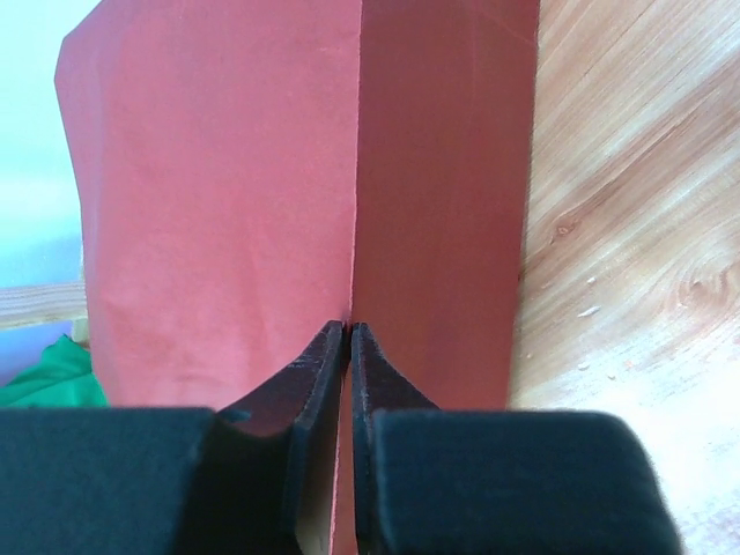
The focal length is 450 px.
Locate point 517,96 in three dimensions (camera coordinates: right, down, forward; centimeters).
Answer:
(6.6, -7.8, 19.5)

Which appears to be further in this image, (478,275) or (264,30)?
(478,275)

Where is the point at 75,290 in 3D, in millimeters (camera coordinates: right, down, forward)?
(-336, 19, 515)

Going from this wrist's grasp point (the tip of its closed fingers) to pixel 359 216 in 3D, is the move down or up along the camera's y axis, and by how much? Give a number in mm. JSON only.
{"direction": "up", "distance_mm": 39}

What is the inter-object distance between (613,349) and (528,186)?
8.4 centimetres

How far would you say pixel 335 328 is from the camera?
134 millimetres

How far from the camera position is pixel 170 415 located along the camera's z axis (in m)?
0.03

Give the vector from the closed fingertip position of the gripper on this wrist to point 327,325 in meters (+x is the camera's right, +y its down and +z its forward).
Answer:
(-0.006, -0.004, -0.011)

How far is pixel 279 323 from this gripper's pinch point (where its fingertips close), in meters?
0.04

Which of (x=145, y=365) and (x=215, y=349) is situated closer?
(x=215, y=349)

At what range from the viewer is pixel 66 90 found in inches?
10.83

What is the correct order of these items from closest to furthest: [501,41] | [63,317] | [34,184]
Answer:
[501,41]
[63,317]
[34,184]

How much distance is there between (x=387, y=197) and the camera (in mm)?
156

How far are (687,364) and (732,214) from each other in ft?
0.20

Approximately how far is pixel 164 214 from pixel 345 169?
0.373 feet

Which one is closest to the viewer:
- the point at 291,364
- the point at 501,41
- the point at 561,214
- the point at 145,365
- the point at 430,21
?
the point at 291,364

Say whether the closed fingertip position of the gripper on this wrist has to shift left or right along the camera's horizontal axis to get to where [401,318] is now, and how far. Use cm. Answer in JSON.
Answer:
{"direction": "right", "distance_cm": 1.9}

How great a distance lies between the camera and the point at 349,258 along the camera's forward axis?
15.3 cm

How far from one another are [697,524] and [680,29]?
0.639 feet

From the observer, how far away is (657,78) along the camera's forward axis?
17.4cm

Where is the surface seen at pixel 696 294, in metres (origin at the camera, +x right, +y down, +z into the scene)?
(0.128, 0.008, 0.173)

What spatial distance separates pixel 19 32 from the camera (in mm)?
417

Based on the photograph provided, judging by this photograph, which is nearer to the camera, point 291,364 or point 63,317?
point 291,364

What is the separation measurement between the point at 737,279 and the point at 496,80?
0.388ft

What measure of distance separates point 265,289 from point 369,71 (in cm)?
9.2

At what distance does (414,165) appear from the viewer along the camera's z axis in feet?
0.53

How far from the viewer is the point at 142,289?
23.8 cm
